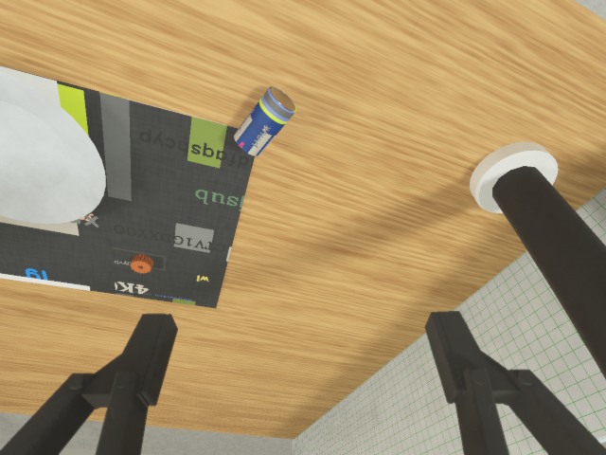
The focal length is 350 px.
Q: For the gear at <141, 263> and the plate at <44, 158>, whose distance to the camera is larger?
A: the gear
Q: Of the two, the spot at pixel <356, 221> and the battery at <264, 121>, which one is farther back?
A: the spot at pixel <356, 221>
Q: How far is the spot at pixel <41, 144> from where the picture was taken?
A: about 0.369m
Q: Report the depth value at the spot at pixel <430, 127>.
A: about 0.376m
